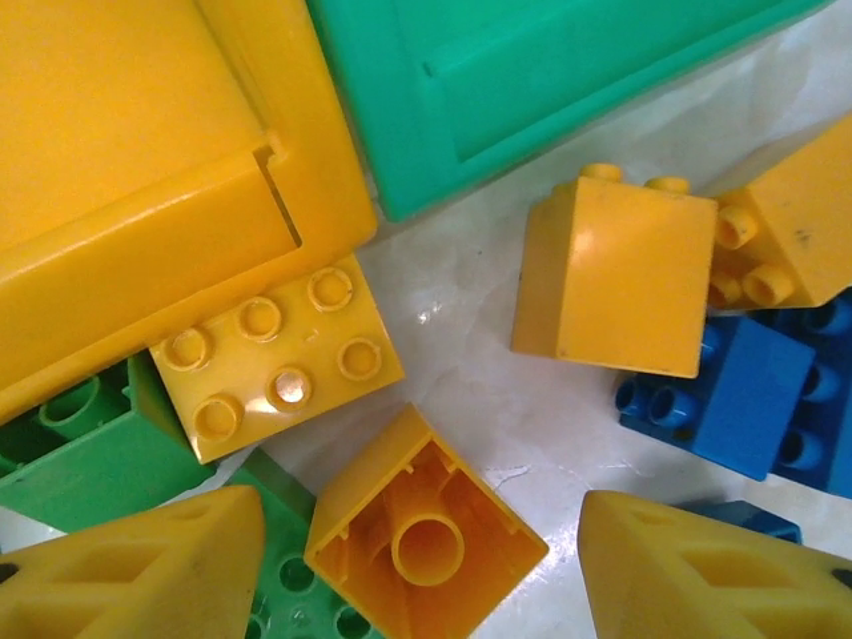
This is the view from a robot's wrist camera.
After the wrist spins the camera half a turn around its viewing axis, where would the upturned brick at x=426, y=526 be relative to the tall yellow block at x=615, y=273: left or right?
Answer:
Right.
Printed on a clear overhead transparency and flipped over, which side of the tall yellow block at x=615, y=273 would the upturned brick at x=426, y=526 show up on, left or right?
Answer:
Right.
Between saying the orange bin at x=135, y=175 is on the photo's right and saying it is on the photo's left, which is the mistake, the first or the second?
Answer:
The first.
